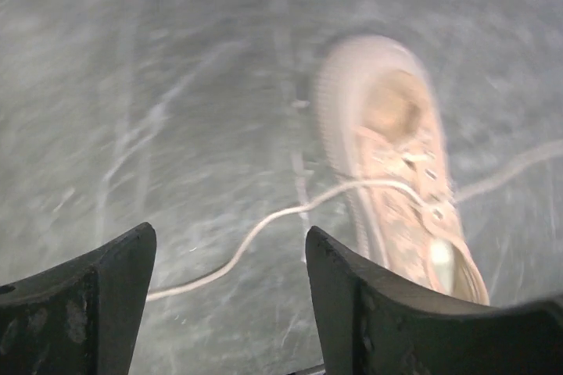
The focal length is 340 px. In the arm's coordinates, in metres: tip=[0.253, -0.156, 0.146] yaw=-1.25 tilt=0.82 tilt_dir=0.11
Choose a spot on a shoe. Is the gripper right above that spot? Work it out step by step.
Shoe: pixel (399, 164)
Where the gripper would land: (200, 194)
Offset right in the picture ≈ 0.150 m
Offset up in the picture ≈ 0.027 m
Picture right, in the arm's axes = (cos(yaw), sin(yaw)) = (cos(-1.25), sin(-1.25)) = (0.315, -0.949)
Picture up, in the arm's axes = (-sin(yaw), cos(yaw)) = (0.949, 0.315)
Move = offset right × picture right + offset up × picture up = 0.150 × (0.315, -0.949) + 0.027 × (0.949, 0.315) = (0.073, -0.134) m
Target = tip + move = (0.253, -0.156) + (0.073, -0.134) = (0.326, -0.290) m
Length of the move = √(0.073² + (-0.134)²) = 0.153 m
Lined up (within 0.02 m)? 0.153 ≥ 0.02, so no
